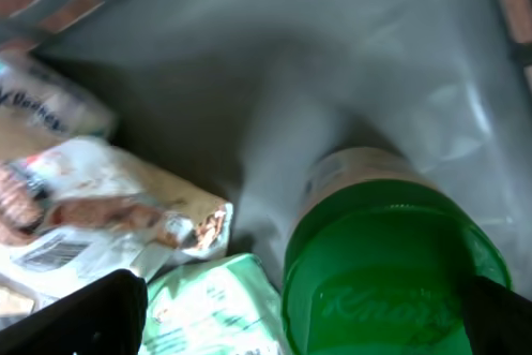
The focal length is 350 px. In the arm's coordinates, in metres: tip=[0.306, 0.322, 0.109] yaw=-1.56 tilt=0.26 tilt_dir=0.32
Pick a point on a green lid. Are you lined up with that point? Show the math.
Green lid: at (388, 264)
Spot straight below the gripper: (298, 291)
Error right in the image ≈ 0.022 m
Error up in the image ≈ 0.012 m
Image right, in the arm's axes = (cos(yaw), sin(yaw)) = (cos(-1.56), sin(-1.56)) = (0.011, -1.000)
Image up, in the arm's axes = (-sin(yaw), cos(yaw)) = (1.000, 0.011)
Move = error right × image right + error up × image up = 0.022 × (0.011, -1.000) + 0.012 × (1.000, 0.011) = (0.012, -0.022) m
Target = tip + move = (0.306, 0.322) + (0.012, -0.022) = (0.318, 0.300) m
Length of the move = √(0.012² + (-0.022)²) = 0.025 m
Lined up (within 0.02 m)? 0.025 ≥ 0.02, so no
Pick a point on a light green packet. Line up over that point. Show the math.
Light green packet: at (215, 307)
Spot straight below the gripper: (298, 291)
Error right in the image ≈ -0.047 m
Error up in the image ≈ -0.052 m
Image right, in the arm's axes = (cos(yaw), sin(yaw)) = (cos(-1.56), sin(-1.56)) = (0.011, -1.000)
Image up, in the arm's axes = (-sin(yaw), cos(yaw)) = (1.000, 0.011)
Move = error right × image right + error up × image up = -0.047 × (0.011, -1.000) + (-0.052) × (1.000, 0.011) = (-0.053, 0.046) m
Target = tip + move = (0.306, 0.322) + (-0.053, 0.046) = (0.253, 0.368) m
Length of the move = √((-0.053)² + 0.046²) = 0.070 m
Lined up before the move (within 0.02 m)? 0.070 ≥ 0.02, so no
